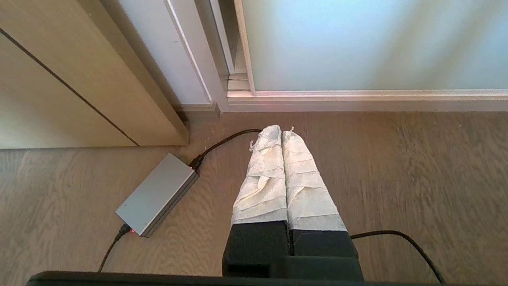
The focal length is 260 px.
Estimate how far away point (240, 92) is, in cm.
78.6
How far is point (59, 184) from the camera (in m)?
0.782
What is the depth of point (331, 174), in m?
0.724
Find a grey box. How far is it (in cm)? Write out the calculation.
Pixel: (147, 207)
Edges: (130, 226), (183, 163)
Apparent size = √((183 - 130)² + (226 - 163)²) = 82 px
Physical size ≈ 20.3 cm
Depth = focal length × physical size / apparent size = 260 × 20.3 / 82 = 64.4 cm
